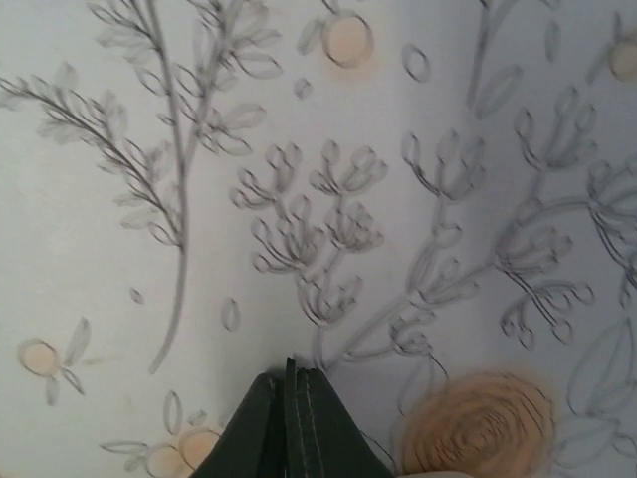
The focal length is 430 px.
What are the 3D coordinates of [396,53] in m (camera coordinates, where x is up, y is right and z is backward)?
(0.034, 0.014, -0.081)

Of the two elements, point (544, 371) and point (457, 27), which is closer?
point (457, 27)

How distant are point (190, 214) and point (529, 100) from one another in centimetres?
7.0

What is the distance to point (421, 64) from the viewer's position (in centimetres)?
8.2

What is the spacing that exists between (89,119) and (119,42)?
0.015 m

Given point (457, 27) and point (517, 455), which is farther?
point (517, 455)

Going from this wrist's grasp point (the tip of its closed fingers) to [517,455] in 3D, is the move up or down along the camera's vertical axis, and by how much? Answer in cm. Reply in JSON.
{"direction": "down", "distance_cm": 1.9}

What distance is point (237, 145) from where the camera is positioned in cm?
8.1

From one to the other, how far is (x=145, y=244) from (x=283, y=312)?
3.2 centimetres

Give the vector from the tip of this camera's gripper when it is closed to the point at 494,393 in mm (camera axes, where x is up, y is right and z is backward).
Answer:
(-2, 47, -9)

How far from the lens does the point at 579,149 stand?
0.091 meters

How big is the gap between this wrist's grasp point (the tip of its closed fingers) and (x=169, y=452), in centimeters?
3.2

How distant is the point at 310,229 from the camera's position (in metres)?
0.087

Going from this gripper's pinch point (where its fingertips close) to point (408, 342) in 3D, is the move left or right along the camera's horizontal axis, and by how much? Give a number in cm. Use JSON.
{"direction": "right", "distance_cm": 2.6}

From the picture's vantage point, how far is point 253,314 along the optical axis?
3.54 inches

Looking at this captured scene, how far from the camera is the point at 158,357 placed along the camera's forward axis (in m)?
0.089

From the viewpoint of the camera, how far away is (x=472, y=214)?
91 mm

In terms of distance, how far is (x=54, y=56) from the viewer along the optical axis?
2.84 inches

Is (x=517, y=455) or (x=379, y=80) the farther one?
(x=517, y=455)

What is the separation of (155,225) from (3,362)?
4.5 cm

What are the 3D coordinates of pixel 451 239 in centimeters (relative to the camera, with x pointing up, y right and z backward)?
(0.0, 2.8, -9.2)

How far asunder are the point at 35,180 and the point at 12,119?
0.038ft

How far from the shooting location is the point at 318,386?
0.082 metres

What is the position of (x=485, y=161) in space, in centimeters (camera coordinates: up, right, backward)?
(1.5, 3.3, -8.9)

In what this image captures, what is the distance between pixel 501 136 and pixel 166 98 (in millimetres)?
65
